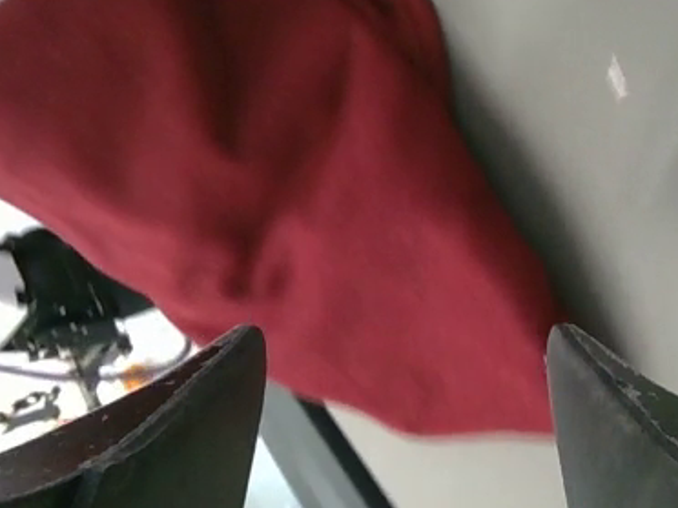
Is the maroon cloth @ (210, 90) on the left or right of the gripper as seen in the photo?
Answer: left
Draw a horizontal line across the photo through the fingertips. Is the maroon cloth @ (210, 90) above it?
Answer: yes
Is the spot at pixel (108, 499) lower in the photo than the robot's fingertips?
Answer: yes
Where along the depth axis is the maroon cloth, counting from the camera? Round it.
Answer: around 21 centimetres
